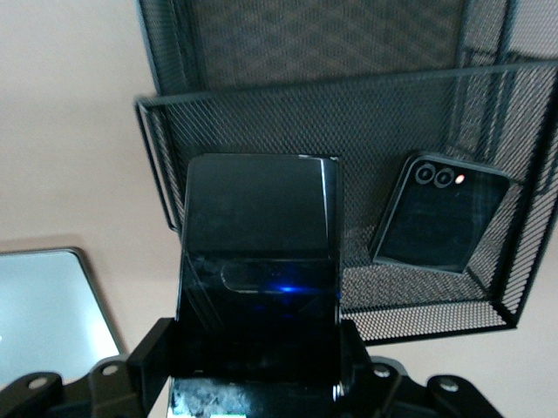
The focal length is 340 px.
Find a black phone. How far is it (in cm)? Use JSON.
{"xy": [446, 199], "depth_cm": 22.4}
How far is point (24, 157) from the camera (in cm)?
33.4
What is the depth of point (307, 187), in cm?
15.8
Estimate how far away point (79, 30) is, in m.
0.285
